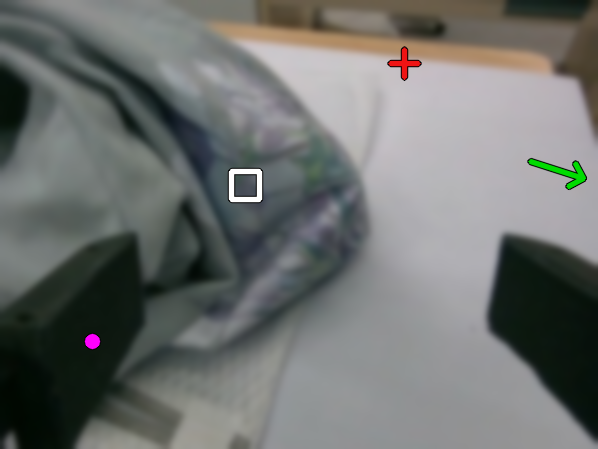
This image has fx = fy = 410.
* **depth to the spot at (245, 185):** 0.17m.
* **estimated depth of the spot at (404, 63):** 0.40m.
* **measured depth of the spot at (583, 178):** 0.27m.
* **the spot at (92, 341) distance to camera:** 0.07m.
